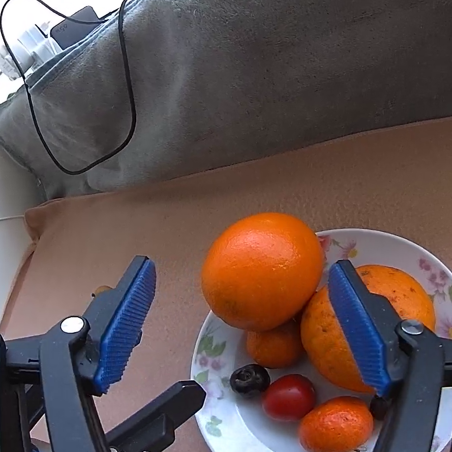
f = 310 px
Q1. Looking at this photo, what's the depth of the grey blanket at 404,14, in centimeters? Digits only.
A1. 16.4

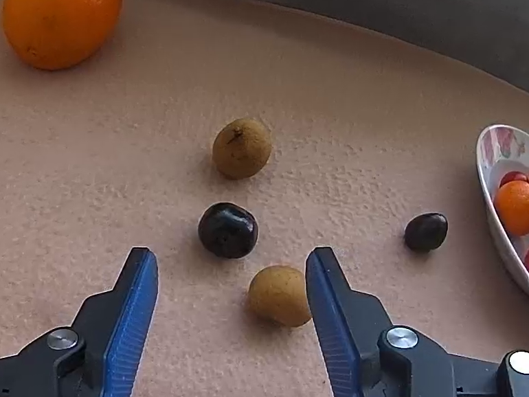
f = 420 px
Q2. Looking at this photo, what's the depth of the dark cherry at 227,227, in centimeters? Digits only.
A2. 16.8

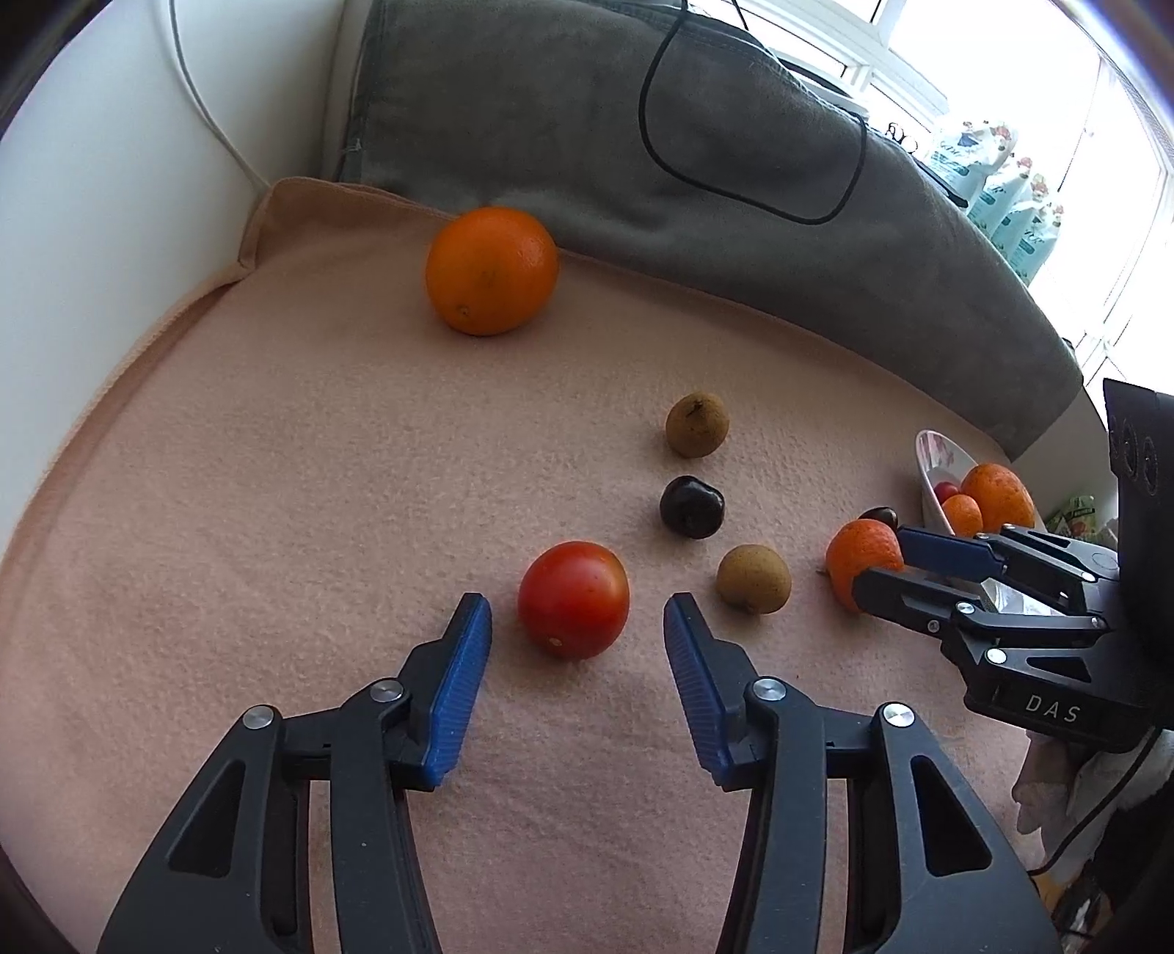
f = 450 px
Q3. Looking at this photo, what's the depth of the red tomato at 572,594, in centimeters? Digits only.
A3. 11.0

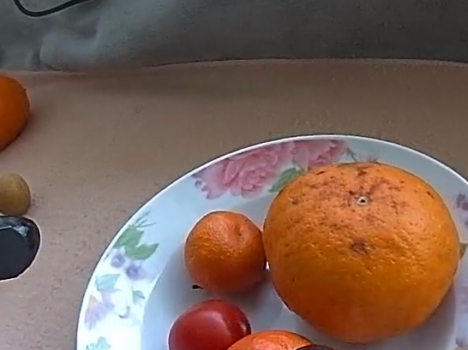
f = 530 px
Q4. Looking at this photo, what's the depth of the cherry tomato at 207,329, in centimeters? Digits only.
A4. 19.6

